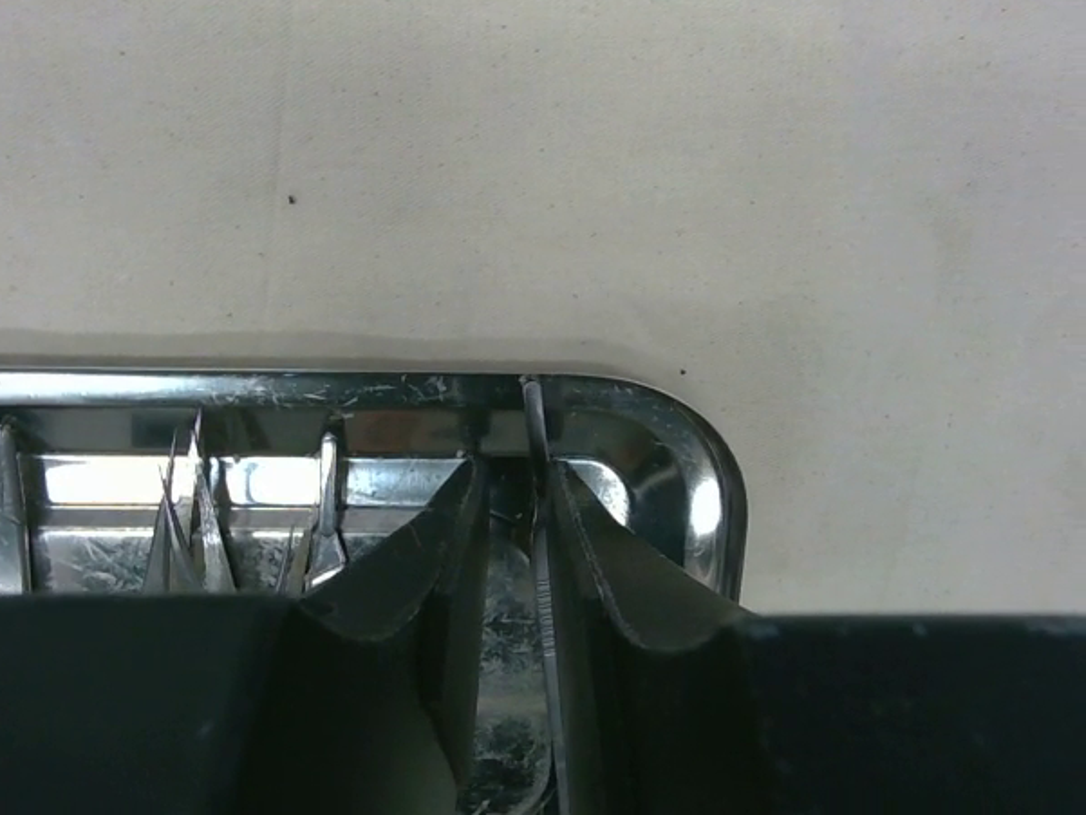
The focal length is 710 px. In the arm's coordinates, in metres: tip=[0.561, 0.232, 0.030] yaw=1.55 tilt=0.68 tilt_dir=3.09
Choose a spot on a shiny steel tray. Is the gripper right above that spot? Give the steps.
Shiny steel tray: pixel (76, 436)
Spot straight below the gripper: (515, 478)
Gap right in the picture ≈ -0.090 m
Gap up in the picture ≈ 0.009 m
Picture right, in the arm's axes = (cos(yaw), sin(yaw)) = (cos(1.55), sin(1.55)) = (0.021, 1.000)
Picture up, in the arm's axes = (-sin(yaw), cos(yaw)) = (-1.000, 0.021)
Move = gap right * picture right + gap up * picture up = -0.090 * (0.021, 1.000) + 0.009 * (-1.000, 0.021) = (-0.011, -0.090) m
Target = tip + move = (0.561, 0.232) + (-0.011, -0.090) = (0.550, 0.142) m
Distance to move = sqrt((-0.011)^2 + (-0.090)^2) = 0.091 m
Lined up (within 0.02 m)? 0.091 >= 0.02, so no
